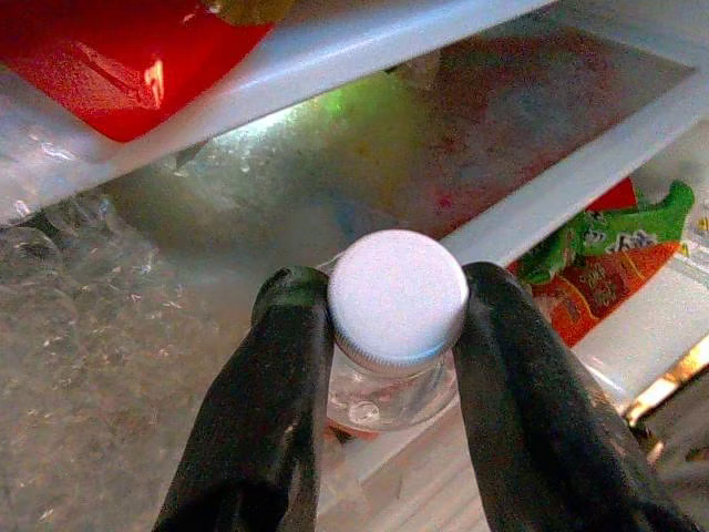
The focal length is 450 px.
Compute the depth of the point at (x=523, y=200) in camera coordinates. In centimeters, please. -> 28.5cm.
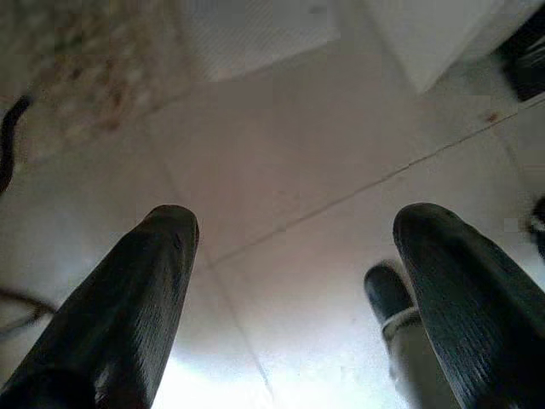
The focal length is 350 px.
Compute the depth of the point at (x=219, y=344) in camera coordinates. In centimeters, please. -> 67.3cm.
